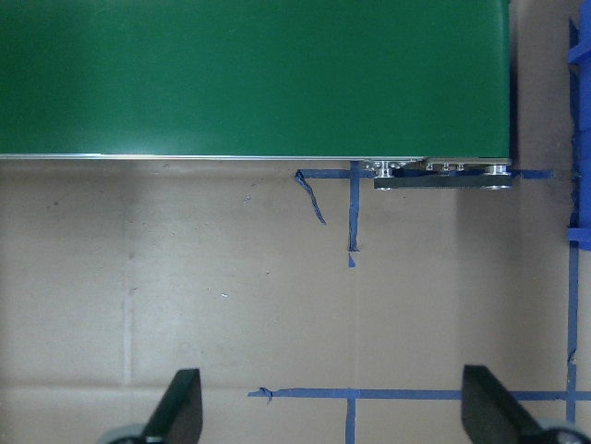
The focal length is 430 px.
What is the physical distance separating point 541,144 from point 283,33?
0.300 meters

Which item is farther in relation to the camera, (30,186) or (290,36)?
(30,186)

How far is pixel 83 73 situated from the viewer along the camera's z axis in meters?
0.405

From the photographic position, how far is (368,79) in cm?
39.9

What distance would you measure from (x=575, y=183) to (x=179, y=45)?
435 mm

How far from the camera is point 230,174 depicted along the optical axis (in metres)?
0.471

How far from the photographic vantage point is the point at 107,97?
40.4 cm

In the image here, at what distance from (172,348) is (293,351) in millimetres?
134

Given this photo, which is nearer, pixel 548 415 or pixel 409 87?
pixel 409 87

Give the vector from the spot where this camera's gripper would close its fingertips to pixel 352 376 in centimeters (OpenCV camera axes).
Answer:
(4.8, 11.1, 31.0)

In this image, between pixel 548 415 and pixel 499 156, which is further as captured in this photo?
pixel 548 415

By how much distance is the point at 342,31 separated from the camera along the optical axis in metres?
0.400

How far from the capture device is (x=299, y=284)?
0.471m

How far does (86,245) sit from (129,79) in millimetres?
191

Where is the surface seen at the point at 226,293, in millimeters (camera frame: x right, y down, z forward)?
(-78, 79, 473)

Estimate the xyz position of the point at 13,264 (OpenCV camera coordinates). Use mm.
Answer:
(-316, 47, 477)

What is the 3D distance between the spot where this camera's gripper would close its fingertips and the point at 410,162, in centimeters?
28.4

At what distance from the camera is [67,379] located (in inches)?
18.76

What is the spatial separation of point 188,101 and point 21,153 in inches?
6.51

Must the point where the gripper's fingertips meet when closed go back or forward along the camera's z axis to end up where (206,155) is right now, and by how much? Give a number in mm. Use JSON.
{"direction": "forward", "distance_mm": 241}

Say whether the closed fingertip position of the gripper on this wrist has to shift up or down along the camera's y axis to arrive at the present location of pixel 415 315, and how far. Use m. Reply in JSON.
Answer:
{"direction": "down", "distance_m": 0.045}

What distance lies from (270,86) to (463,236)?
25.8 cm

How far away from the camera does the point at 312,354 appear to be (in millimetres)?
471

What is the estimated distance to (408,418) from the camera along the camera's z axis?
0.469 meters

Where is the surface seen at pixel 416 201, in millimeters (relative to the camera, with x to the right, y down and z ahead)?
(129, -23, 468)
